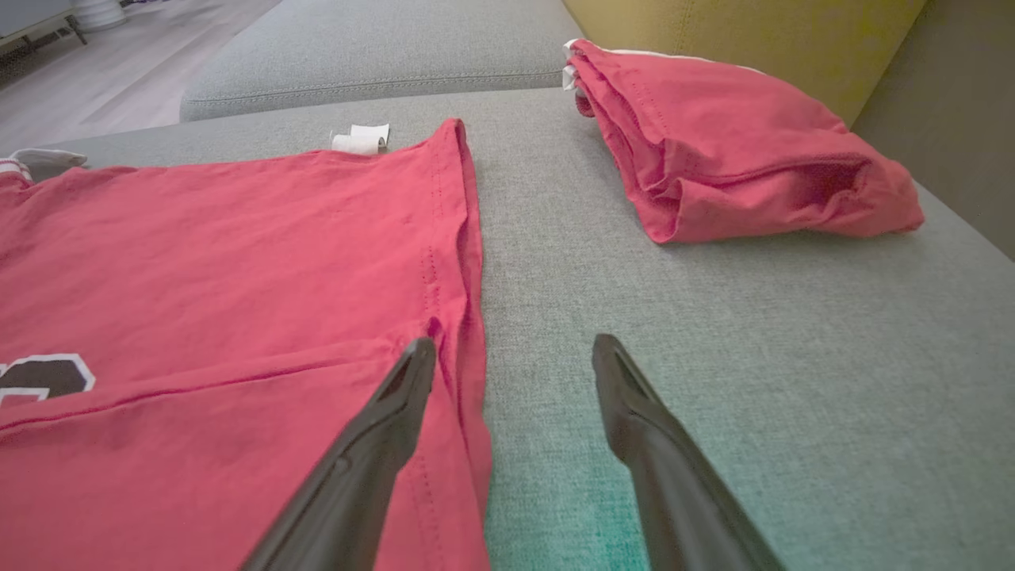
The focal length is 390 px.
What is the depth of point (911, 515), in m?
0.112
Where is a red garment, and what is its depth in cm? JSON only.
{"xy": [745, 165], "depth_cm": 17.0}
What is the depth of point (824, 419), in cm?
13.0
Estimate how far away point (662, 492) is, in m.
0.066
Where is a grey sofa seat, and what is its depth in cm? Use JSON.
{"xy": [350, 50], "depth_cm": 46.1}
